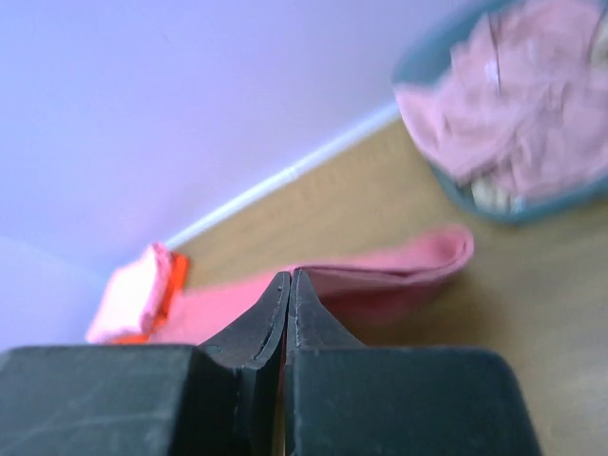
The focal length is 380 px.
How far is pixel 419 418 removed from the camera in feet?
0.098

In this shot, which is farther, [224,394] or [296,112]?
[296,112]

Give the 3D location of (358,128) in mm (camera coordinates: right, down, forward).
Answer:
(98, -190, 699)

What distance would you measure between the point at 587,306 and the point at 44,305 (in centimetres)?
104.8

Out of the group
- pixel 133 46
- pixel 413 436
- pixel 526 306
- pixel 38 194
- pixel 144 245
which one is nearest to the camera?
pixel 413 436

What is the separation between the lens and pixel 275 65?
594mm

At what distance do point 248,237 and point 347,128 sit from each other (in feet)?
0.941

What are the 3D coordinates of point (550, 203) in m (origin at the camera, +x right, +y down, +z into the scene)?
(0.268, -0.029, 0.407)

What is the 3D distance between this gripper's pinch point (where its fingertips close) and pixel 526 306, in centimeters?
35.6

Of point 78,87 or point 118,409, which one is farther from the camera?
point 78,87

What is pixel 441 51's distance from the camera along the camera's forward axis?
57.1cm

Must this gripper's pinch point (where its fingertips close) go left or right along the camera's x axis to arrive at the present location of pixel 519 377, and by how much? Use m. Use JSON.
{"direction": "right", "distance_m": 0.220}

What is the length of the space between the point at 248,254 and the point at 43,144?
1.384 ft

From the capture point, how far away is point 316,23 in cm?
54.8

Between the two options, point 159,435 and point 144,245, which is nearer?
point 159,435

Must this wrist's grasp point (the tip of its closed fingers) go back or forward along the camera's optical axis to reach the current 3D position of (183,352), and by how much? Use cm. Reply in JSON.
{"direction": "back", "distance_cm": 11.5}

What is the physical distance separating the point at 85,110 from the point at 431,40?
578mm

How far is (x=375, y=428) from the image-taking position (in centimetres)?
3.0

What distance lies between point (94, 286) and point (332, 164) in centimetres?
74.3

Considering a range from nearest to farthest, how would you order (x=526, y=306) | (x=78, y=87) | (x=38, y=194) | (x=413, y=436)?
(x=413, y=436), (x=526, y=306), (x=78, y=87), (x=38, y=194)

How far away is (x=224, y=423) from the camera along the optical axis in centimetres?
4.6

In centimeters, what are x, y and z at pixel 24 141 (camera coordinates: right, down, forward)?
(-50.4, -16.0, 66.4)

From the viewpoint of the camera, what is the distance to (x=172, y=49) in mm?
561

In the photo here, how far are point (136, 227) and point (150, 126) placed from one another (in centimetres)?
30.7

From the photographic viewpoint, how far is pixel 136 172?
2.444ft

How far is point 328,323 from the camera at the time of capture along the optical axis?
91 mm

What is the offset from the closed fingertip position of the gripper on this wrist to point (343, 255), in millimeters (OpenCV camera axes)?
(64, 19, 442)
